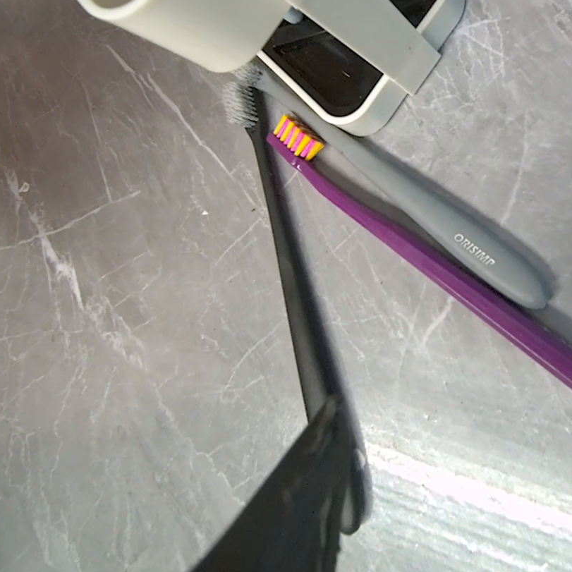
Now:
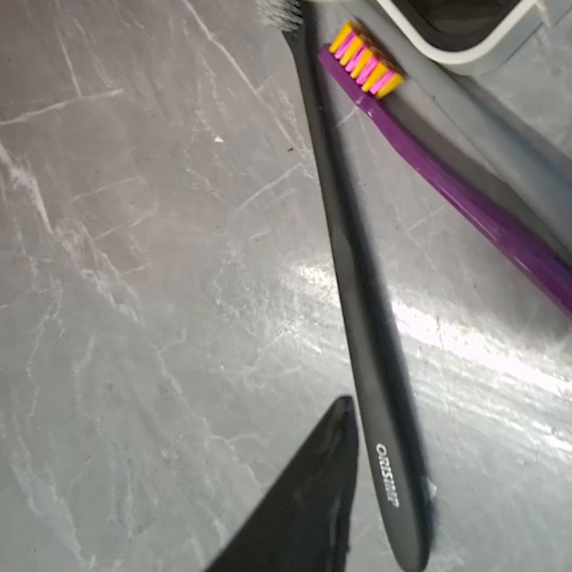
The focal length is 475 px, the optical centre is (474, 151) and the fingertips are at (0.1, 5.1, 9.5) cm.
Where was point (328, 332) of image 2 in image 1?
[281, 342]
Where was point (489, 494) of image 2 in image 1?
[404, 453]
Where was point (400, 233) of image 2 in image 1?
[329, 254]
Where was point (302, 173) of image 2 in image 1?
[261, 224]
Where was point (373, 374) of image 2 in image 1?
[311, 363]
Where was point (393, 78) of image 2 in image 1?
[316, 145]
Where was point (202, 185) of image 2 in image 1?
[192, 248]
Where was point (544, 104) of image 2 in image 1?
[415, 145]
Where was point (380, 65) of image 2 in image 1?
[306, 137]
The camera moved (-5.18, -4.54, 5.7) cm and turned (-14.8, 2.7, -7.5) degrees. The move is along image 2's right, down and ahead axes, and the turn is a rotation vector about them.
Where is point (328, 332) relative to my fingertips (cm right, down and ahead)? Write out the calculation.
Match in image 1: (281, 342)
Lens distortion: small
Corrected for the turn = (281, 342) rotated by (14.8, -2.7, 7.5) degrees = (252, 186)
Parallax in y = 186 - 332 = -146 px
Pixels from centre = 186 - 151 = 35 px
Depth = (focal length × move down - pixels from centre × move ahead) / parallax = (475 × (-4.54) - 35 × 5.7) / (-146) = (-2156.5 - 199.5) / (-146) = -2356 / (-146) = 16.1 cm
Right of the camera ≈ -5.0 cm
Down from the camera ≈ 5.8 cm
Offset = (right, down, depth) - fingertips = (-5.0, 5.8, 16.1) - (0.1, 5.1, 9.5) = (-5.1, 0.7, 6.6) cm
Between the fingers? no
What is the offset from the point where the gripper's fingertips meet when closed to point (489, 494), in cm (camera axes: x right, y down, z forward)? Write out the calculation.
Match in image 1: (404, 453)
Lens distortion: small
Corrected for the turn = (404, 453) rotated by (14.8, -2.7, 7.5) degrees = (363, 293)
Parallax in y = 293 - 494 = -201 px
Pixels from centre = 293 - 151 = 142 px
Depth = (focal length × move down - pixels from centre × move ahead) / parallax = (475 × (-4.54) - 142 × 5.7) / (-201) = (-2156.5 - 809.4) / (-201) = -2965.9 / (-201) = 14.8 cm
Right of the camera ≈ 0.5 cm
Down from the camera ≈ 10.0 cm
Offset = (right, down, depth) - fingertips = (0.5, 10.0, 14.8) - (0.1, 5.1, 9.5) = (0.4, 4.9, 5.3) cm
Between the fingers? no
